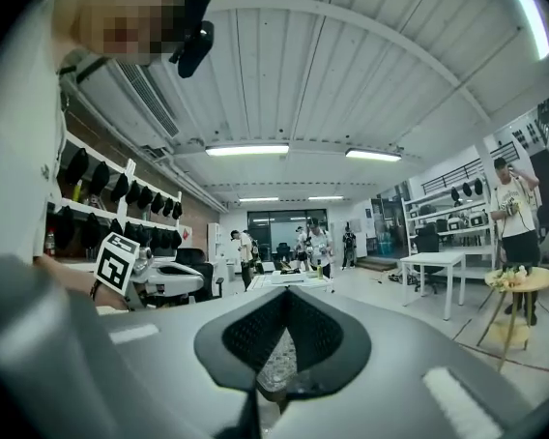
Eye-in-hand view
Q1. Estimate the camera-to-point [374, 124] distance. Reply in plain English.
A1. Maybe 5.7 ft.

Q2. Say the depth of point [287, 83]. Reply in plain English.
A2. Roughly 4.2 ft from the viewpoint.

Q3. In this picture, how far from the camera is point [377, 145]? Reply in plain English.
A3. 7.5 ft from the camera.

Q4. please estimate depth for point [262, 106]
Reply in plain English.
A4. Around 5.3 ft.

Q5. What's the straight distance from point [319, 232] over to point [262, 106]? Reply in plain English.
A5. Roughly 6.8 ft.

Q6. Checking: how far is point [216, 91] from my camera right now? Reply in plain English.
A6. Around 4.3 ft.

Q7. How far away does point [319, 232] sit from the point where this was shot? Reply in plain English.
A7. The camera is 7.9 ft from point [319, 232].

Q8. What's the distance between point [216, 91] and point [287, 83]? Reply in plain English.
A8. Straight line: 2.7 ft.

